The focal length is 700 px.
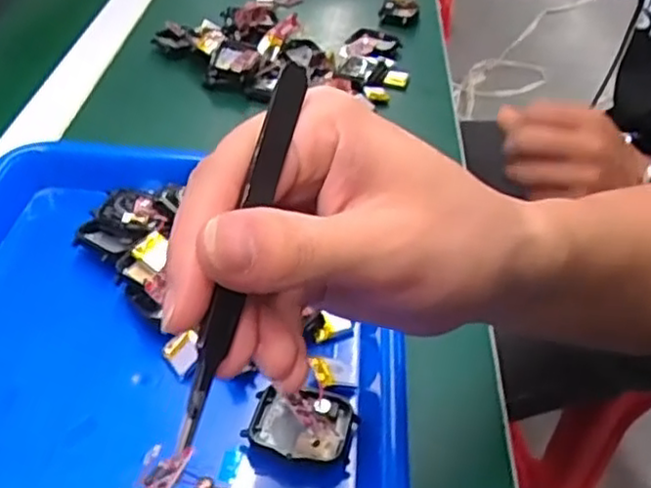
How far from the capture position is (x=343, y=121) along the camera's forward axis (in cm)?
20.9

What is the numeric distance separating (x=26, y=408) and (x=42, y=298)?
83 mm

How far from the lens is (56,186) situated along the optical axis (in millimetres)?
447

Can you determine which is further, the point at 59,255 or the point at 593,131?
the point at 593,131

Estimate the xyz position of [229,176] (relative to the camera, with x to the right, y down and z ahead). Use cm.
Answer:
(-2.6, -1.9, 19.1)

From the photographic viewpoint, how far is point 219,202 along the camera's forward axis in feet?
0.618

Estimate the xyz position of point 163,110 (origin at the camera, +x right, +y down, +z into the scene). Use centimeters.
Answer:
(-13.2, -10.9, 56.9)

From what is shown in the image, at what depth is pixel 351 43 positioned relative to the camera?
62.1 centimetres

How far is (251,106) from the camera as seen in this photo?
22.23 inches

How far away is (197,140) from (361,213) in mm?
401

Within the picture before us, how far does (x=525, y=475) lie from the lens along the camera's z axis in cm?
97.6

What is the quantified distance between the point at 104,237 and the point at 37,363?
8.3cm

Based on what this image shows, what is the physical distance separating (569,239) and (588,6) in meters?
2.479

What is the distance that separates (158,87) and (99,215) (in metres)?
0.218

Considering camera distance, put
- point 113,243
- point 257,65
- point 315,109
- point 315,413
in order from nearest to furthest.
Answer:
point 315,109 → point 315,413 → point 113,243 → point 257,65

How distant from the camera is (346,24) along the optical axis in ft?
2.272

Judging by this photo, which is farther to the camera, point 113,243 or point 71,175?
point 71,175

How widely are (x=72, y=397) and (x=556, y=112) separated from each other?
0.367 metres

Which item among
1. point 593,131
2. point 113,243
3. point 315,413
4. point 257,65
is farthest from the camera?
point 257,65

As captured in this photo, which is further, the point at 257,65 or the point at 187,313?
the point at 257,65

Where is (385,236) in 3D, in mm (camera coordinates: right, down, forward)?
(17, -2, 196)

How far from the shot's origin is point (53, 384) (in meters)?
0.342

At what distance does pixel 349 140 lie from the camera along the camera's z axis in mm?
207
